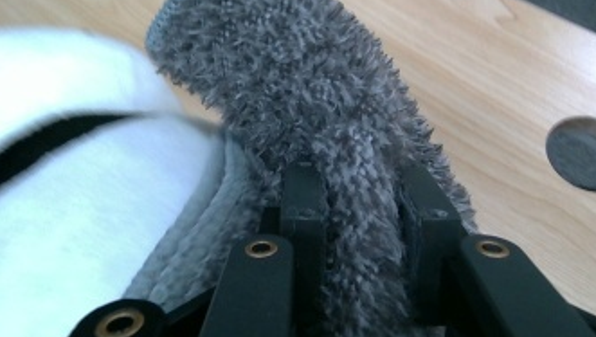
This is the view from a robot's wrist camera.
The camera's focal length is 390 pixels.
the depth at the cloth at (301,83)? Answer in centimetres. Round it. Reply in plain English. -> The distance between the lens and the cloth at (301,83) is 10 centimetres.
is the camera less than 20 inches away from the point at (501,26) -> Yep
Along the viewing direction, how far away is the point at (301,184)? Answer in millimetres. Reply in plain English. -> The point at (301,184) appears at a camera distance of 86 millimetres.
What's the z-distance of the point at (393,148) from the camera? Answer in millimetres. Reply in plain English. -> The camera is separated from the point at (393,148) by 94 millimetres.
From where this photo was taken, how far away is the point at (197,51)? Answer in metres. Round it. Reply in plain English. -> The point at (197,51) sits 0.11 metres from the camera.
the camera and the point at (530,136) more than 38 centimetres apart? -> Nope
